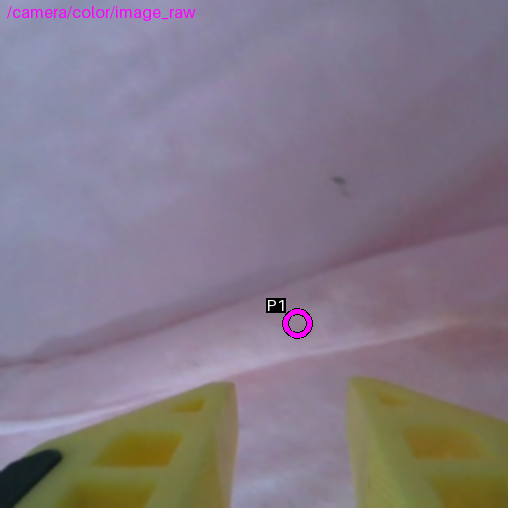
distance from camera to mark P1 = 131 mm.
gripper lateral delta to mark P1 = 2 mm to the right.
